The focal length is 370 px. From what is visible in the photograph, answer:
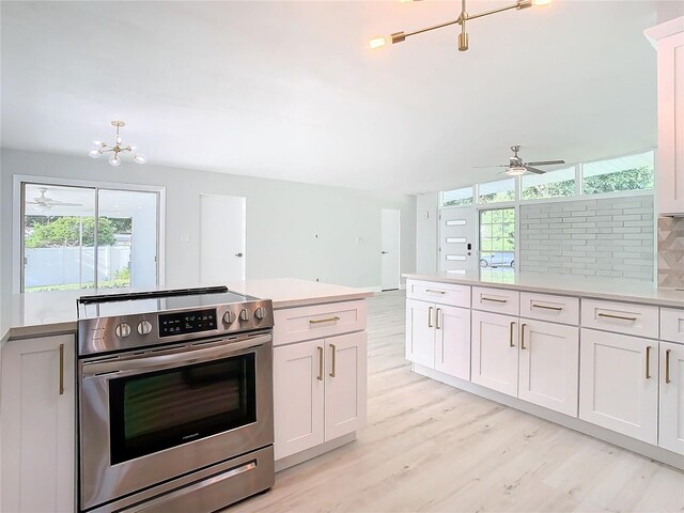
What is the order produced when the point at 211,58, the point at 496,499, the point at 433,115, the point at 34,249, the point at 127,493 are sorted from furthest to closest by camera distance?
1. the point at 34,249
2. the point at 433,115
3. the point at 211,58
4. the point at 496,499
5. the point at 127,493

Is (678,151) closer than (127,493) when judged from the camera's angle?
No

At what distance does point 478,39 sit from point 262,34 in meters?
1.35

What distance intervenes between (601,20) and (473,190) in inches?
229

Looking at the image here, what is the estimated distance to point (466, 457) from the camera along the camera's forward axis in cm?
196

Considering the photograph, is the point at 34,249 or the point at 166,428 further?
the point at 34,249

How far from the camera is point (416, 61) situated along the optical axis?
2.62 m

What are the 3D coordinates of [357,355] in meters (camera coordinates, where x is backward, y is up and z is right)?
(-2.04, -0.54, 0.08)

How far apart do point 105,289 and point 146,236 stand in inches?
161

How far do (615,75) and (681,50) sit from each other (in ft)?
3.47

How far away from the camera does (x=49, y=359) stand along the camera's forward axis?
1.27 meters

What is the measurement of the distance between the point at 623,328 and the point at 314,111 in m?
2.93

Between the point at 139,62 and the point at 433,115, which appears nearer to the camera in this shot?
the point at 139,62

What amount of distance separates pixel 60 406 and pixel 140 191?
5058 millimetres

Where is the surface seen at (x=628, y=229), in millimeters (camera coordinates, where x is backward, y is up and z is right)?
(-5719, 418, 4405)

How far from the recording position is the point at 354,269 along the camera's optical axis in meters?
8.26

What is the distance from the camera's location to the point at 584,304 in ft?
7.02

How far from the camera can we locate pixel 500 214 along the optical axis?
24.5 feet

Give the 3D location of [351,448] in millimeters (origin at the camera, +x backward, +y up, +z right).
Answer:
(-2053, -1057, 50)

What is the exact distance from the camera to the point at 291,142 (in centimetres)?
457

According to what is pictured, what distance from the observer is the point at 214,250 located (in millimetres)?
6383

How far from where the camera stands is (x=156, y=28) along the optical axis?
218 cm

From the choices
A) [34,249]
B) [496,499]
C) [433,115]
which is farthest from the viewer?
[34,249]
